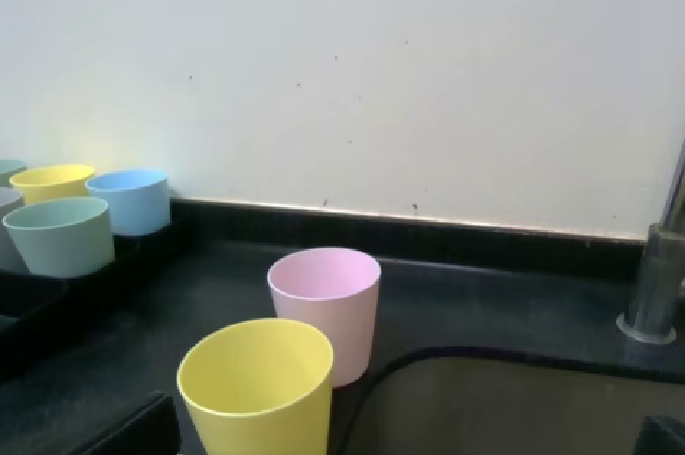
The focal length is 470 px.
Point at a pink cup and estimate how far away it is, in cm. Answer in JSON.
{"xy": [323, 280], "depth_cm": 36.3}
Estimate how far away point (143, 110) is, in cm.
52.6
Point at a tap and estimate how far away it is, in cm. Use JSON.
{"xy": [675, 278], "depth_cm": 38.1}
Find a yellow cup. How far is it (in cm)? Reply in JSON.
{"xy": [255, 369], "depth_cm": 27.9}
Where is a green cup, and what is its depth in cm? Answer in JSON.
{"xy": [59, 231], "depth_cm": 38.7}
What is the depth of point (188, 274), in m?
0.51
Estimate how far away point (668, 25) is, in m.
0.41
